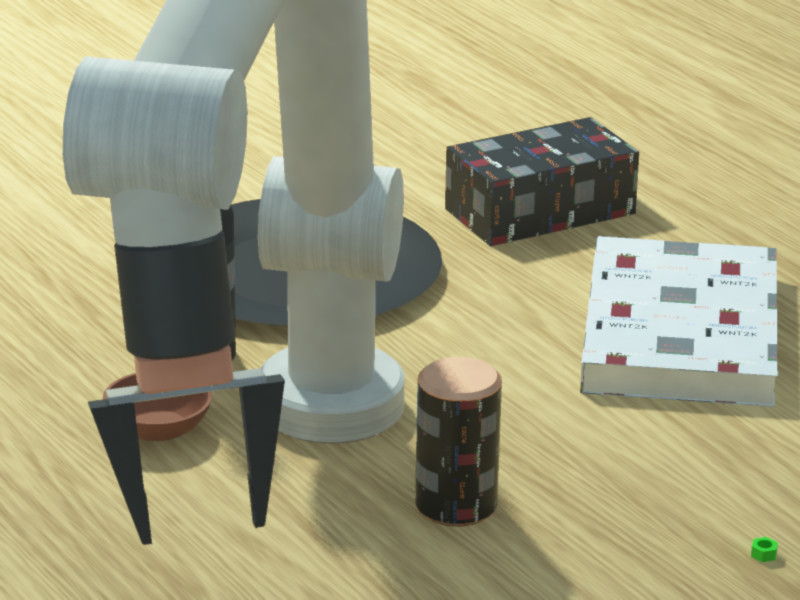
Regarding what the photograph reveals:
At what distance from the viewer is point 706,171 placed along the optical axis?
9.107 ft

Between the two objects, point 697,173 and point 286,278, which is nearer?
point 286,278

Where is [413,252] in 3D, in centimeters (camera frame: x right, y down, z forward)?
(1.3, -4.5, 258.0)

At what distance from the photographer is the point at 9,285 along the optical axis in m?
2.54

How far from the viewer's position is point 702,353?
237.5 centimetres

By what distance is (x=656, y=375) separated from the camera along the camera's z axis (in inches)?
92.85

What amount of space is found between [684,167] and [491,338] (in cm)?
42.1

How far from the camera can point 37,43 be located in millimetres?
3046

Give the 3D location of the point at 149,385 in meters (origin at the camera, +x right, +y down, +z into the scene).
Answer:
(-0.169, 0.058, 1.858)

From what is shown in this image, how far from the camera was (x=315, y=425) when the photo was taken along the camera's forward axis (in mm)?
2280

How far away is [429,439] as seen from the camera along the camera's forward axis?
215.0 centimetres

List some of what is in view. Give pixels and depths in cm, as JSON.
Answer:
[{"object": "book", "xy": [682, 322], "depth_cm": 242.5}, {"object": "box", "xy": [541, 180], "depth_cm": 261.3}]

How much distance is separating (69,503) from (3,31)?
100.3 centimetres

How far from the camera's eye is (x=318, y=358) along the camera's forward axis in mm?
2281

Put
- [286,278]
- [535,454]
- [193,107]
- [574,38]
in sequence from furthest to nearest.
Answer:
[574,38], [286,278], [535,454], [193,107]

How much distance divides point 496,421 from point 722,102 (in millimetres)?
878

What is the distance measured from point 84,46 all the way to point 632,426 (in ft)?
3.21

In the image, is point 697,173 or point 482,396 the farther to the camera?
point 697,173
